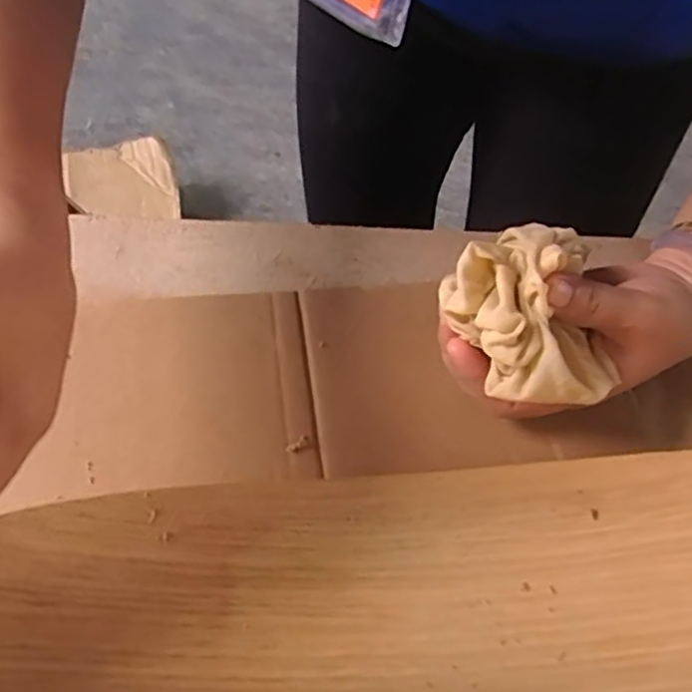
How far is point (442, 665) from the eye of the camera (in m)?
0.25

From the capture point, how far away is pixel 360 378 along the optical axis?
1.162ft

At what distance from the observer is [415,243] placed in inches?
16.75

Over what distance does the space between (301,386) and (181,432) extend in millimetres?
67

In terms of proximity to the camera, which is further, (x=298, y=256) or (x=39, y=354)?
(x=298, y=256)

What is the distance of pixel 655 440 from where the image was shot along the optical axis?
34.7 centimetres

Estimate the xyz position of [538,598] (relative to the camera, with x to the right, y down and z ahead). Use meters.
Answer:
(0.081, 0.106, 0.269)

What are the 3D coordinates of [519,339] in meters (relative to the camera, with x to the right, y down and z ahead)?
(0.076, -0.003, 0.282)

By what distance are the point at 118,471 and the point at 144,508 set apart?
0.05m

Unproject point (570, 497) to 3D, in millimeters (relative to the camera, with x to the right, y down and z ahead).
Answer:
(107, 72, 306)

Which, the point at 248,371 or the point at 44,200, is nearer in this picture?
the point at 44,200

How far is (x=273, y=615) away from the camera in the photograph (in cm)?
25.5

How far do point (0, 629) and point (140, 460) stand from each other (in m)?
0.10

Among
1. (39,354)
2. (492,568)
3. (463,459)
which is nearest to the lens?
(39,354)

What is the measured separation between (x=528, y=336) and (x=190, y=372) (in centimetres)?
17.8

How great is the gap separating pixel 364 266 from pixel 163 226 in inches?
5.28

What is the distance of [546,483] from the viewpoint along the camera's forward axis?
313mm

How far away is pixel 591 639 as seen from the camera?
25.8 cm

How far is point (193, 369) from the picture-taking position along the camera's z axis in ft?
1.15

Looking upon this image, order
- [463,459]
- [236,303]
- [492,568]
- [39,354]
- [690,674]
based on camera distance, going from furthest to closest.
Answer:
[236,303], [463,459], [492,568], [690,674], [39,354]

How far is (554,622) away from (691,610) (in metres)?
0.06

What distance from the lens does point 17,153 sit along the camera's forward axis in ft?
0.83

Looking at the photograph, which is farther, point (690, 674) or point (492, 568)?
point (492, 568)
